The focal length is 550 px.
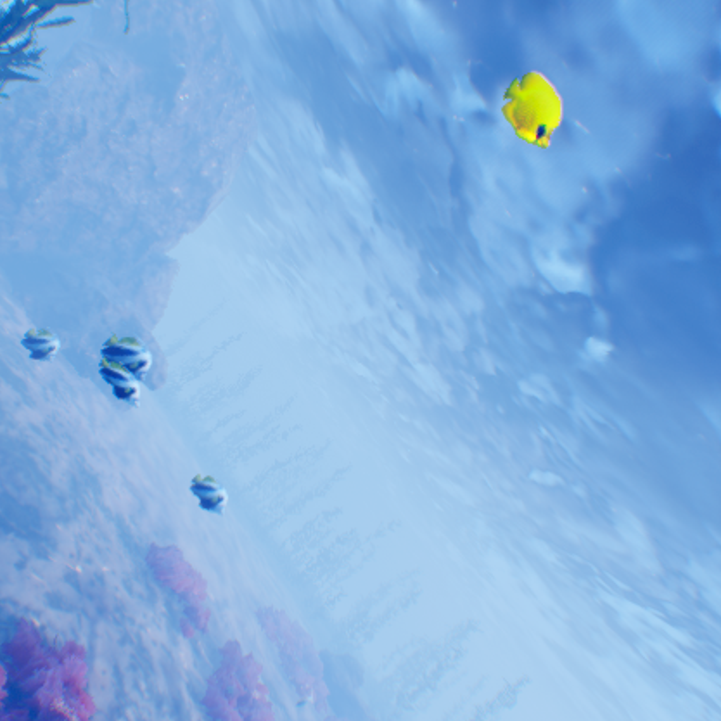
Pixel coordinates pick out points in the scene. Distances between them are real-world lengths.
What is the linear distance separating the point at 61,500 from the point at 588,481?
691 inches

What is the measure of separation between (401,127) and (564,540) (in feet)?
66.8

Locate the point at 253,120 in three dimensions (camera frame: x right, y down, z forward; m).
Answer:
(-5.00, -10.97, 24.78)

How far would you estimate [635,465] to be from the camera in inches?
701

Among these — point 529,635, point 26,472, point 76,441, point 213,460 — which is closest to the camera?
point 26,472

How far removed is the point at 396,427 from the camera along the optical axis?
41930 mm

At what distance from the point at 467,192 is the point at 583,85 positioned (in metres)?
5.12

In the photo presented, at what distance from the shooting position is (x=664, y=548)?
19.7 meters

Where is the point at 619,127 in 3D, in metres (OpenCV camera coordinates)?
(4.56, -4.20, 10.68)

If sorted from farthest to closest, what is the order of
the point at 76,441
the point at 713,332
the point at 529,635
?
the point at 529,635 → the point at 76,441 → the point at 713,332

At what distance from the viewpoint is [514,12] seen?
35.5 ft

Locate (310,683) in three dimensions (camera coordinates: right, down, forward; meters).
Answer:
(-1.88, 11.42, 19.49)

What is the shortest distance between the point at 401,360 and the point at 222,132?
1454cm

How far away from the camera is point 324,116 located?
19.6 meters

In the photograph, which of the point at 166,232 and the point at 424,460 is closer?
the point at 166,232

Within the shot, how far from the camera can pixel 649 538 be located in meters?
20.1

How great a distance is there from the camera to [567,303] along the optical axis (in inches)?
602

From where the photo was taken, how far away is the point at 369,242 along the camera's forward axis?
2361cm

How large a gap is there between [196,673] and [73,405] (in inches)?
363

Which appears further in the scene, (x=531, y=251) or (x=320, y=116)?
(x=320, y=116)

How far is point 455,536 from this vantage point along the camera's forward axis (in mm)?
50005

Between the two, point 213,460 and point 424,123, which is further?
point 213,460

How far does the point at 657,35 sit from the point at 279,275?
116 feet
